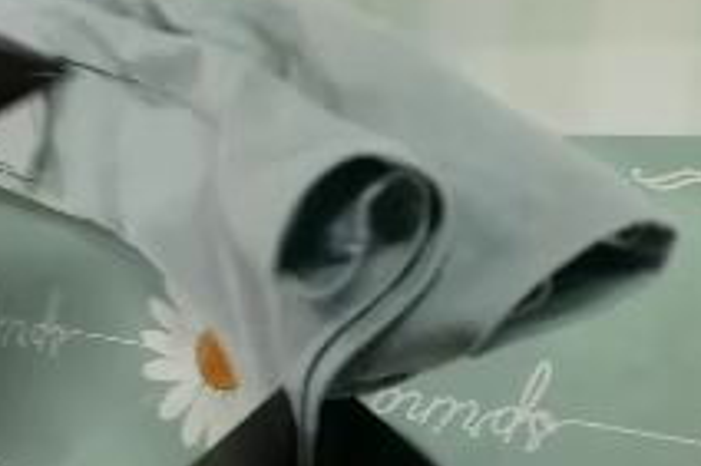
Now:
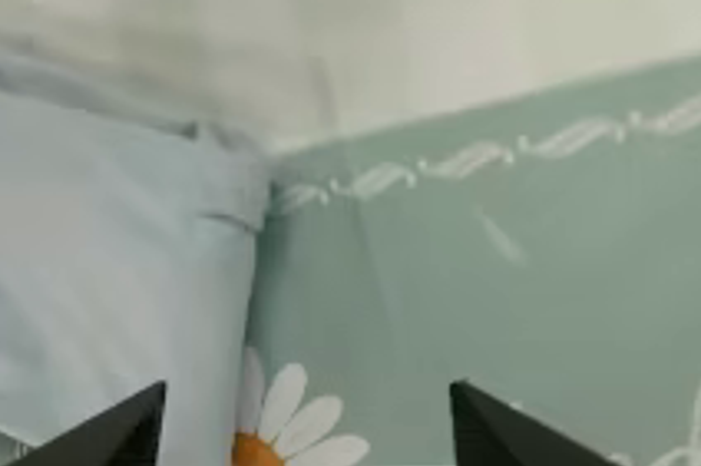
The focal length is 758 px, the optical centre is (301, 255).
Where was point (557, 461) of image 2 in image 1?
on the gripper
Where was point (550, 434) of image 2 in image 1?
on the gripper
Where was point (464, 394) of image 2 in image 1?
on the gripper
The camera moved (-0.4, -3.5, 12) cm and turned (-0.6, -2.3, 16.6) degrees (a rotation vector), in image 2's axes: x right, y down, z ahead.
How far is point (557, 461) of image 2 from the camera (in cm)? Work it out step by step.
Match in image 1: it moves with the camera, so can't triangulate
Estimated depth ≈ 14.5 cm
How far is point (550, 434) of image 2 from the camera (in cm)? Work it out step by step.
Match in image 1: it moves with the camera, so can't triangulate
Estimated depth ≈ 15.9 cm
